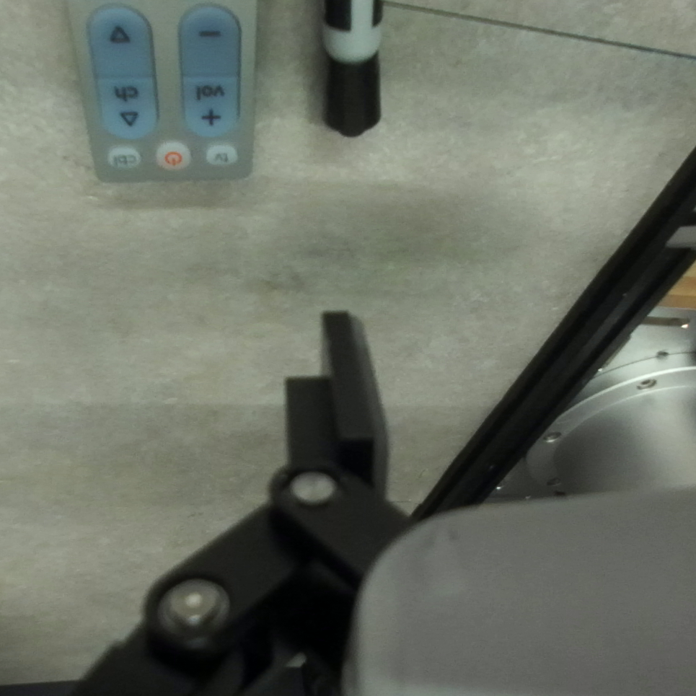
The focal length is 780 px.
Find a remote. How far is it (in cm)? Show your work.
Position in the image: (162, 60)
Edges: (76, 55), (256, 55)
Size in the image = 256 - 76 = 180 px
Physical size ~ 4.6 cm
Distance from the camera = focal length * physical size / size in the image = 780 * 4.6 / 180 = 19.9 cm
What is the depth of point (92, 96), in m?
0.209
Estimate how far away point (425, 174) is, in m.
0.273
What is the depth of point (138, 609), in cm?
54.8
